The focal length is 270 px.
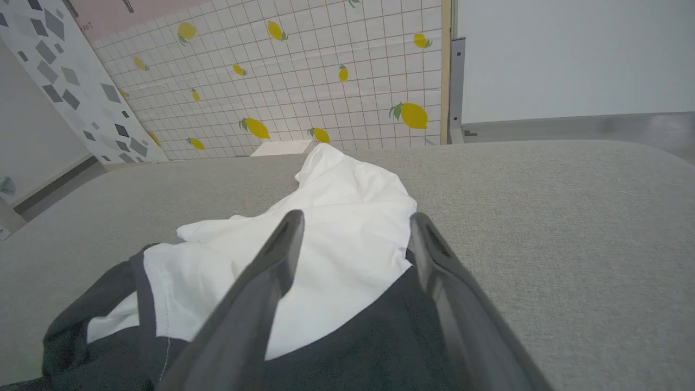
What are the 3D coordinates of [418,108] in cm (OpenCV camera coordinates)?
(21.0, -25.2, 77.6)

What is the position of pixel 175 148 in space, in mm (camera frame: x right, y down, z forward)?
(-749, -204, 1166)

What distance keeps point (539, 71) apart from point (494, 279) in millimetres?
844

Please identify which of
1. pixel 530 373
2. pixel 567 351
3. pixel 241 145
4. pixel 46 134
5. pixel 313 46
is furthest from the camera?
pixel 46 134

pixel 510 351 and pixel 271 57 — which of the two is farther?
pixel 271 57

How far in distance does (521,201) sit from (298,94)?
2.452 ft

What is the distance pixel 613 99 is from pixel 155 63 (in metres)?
1.481

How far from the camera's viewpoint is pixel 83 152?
5.280ft

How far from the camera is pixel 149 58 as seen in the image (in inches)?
35.48

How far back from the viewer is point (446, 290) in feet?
0.246

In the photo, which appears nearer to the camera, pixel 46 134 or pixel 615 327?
pixel 615 327

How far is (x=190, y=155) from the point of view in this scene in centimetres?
116.4

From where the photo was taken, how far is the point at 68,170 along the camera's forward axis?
1542 millimetres

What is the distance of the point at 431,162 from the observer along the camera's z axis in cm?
35.0

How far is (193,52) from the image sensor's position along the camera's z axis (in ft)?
2.791

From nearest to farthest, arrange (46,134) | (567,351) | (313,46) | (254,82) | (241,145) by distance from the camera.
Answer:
(567,351), (313,46), (254,82), (241,145), (46,134)

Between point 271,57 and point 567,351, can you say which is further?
point 271,57

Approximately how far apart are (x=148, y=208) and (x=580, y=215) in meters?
0.526

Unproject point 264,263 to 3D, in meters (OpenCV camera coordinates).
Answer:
(-0.025, 0.021, 0.081)

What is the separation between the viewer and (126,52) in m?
0.908

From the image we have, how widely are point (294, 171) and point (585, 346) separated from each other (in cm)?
34.3

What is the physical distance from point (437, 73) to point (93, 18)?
3.730 feet

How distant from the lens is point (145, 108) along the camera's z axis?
1057 mm
